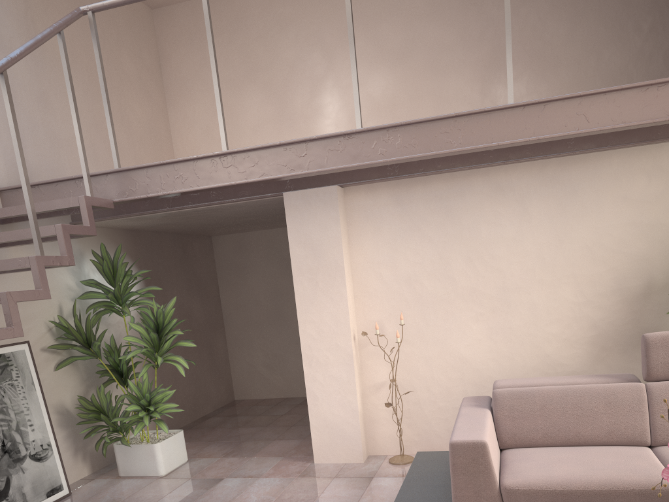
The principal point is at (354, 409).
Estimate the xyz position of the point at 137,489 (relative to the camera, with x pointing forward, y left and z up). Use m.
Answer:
(4.45, 1.63, -0.60)

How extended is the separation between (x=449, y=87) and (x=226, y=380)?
13.4ft

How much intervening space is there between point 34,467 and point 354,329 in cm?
248

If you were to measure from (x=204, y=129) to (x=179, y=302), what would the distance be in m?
1.84

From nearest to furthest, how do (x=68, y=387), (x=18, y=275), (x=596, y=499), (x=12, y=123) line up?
(x=596, y=499) → (x=12, y=123) → (x=18, y=275) → (x=68, y=387)

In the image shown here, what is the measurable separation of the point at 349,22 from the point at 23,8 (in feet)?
9.21

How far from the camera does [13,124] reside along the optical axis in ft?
10.4

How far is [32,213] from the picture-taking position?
328cm

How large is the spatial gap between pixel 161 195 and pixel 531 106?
2.32m

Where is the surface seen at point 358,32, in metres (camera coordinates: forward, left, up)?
(5.67, -0.04, 3.61)

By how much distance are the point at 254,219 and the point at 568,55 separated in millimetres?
3211

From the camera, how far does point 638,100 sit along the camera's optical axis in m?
3.11

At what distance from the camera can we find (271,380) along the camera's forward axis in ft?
24.3

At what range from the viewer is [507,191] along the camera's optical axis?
4.02 meters

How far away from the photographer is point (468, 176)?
4.05 m

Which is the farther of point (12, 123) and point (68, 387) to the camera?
point (68, 387)

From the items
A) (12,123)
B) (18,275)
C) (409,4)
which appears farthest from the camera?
(409,4)

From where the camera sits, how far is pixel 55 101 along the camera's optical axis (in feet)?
15.5

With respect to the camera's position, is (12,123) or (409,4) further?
(409,4)

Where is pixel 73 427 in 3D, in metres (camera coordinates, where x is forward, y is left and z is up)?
(4.79, 2.28, -0.14)

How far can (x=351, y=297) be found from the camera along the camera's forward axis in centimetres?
437

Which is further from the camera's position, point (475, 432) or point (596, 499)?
point (475, 432)

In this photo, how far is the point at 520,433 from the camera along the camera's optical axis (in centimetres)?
327
